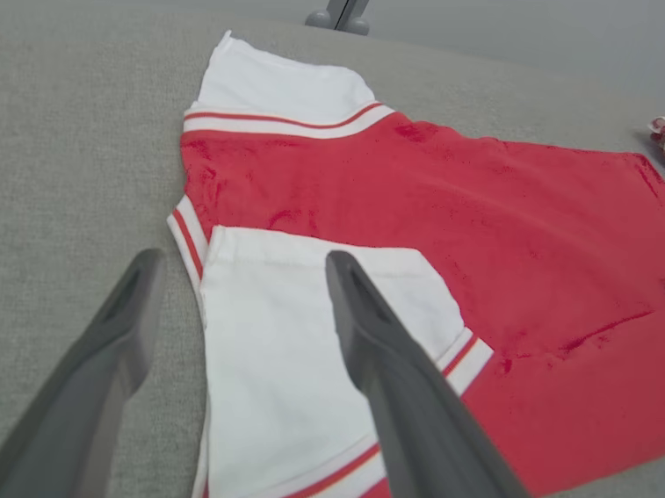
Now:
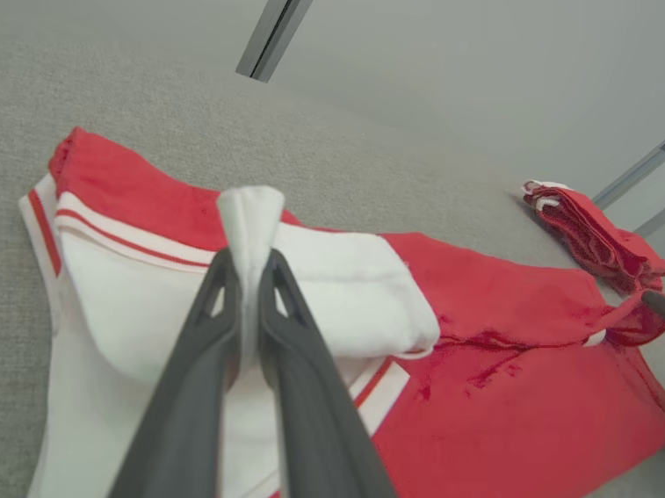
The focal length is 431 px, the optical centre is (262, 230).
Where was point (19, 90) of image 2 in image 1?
[145, 104]
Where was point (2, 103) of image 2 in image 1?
[134, 121]
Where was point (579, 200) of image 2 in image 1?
out of view
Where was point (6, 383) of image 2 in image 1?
[176, 362]
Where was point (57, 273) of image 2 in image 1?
[199, 276]
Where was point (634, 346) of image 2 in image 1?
out of view
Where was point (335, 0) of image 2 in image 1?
out of view
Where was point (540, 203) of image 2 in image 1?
out of view
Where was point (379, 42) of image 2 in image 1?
out of view
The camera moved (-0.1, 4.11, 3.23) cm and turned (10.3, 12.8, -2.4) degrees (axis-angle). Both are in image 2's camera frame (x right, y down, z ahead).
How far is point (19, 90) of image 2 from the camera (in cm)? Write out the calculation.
Match in image 1: (145, 104)
Lens distortion: small
Without the rotation = (145, 104) rotated by (-10.3, -12.8, 2.4) degrees = (44, 171)
Shift in y = 171 - 90 = 81 px
Pixels from centre = 171 - 230 = -59 px
Depth = (focal length · move down - pixels from centre · move ahead) / shift = (431 · 4.11 - (-59) · 3.23) / 81 = (1771.41 - (-190.57)) / 81 = 1961.98 / 81 = 24.2 cm
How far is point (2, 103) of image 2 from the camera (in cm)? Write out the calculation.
Match in image 1: (134, 121)
Lens distortion: small
Without the rotation = (134, 121) rotated by (-10.3, -12.8, 2.4) degrees = (29, 187)
Shift in y = 187 - 103 = 84 px
Pixels from centre = 187 - 230 = -43 px
Depth = (focal length · move down - pixels from centre · move ahead) / shift = (431 · 4.11 - (-43) · 3.23) / 84 = (1771.41 - (-138.89)) / 84 = 1910.3 / 84 = 22.7 cm
